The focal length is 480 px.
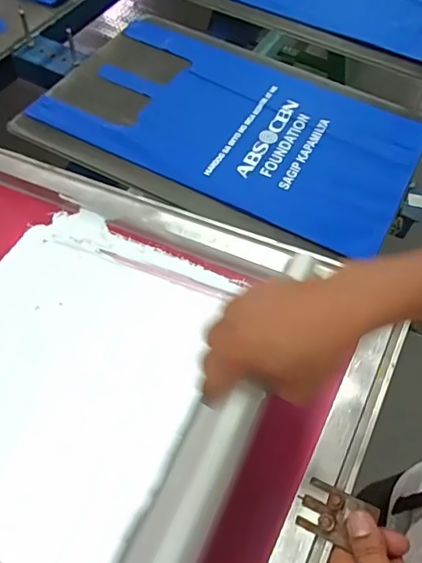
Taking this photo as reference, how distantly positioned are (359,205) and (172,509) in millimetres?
525

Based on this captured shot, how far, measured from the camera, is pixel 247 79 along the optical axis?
0.849 metres

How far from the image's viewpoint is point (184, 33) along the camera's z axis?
2.978 ft

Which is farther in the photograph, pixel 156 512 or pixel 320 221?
pixel 320 221

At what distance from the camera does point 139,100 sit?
799 mm

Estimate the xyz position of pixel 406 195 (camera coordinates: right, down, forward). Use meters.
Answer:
(0.306, -0.135, 0.745)

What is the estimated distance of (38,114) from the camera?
0.768 m

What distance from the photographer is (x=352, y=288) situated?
0.325 meters

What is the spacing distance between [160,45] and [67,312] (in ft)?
1.936

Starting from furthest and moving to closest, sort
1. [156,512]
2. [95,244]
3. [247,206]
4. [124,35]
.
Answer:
1. [124,35]
2. [247,206]
3. [95,244]
4. [156,512]

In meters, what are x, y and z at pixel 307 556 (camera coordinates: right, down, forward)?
(0.072, 0.205, 0.362)

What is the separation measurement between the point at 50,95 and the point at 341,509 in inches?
28.90

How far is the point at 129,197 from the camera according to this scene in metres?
0.610

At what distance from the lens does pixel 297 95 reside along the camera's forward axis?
841 millimetres

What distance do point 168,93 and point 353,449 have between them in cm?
64.9

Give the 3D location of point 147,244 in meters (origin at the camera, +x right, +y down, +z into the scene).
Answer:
(-0.078, -0.046, 0.597)

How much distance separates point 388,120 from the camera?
81.7cm

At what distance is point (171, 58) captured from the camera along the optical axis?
34.69 inches

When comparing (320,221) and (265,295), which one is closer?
(265,295)

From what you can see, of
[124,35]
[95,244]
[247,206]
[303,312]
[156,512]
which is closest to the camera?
[303,312]

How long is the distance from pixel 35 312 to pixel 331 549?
0.384 meters

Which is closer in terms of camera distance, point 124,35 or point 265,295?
point 265,295

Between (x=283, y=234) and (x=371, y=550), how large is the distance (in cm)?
43.2
